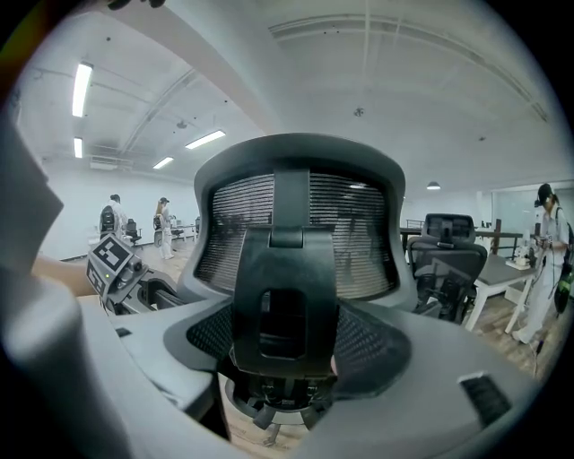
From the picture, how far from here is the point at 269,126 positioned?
1301 millimetres

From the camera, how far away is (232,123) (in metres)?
2.778

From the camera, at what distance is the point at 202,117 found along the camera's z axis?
7.796 feet

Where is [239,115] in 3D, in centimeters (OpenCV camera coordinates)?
(-109.1, -263.2, 251.0)

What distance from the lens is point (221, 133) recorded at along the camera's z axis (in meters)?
2.138

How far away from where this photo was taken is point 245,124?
2865 mm

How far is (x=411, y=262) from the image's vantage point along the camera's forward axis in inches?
27.45

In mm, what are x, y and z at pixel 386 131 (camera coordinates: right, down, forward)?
(2480, -2425, 2491)

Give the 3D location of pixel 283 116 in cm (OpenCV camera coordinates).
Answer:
(-3.8, -141.0, 142.8)

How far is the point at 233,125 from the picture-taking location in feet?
9.335

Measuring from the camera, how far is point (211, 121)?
8.469ft

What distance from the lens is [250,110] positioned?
1011 mm
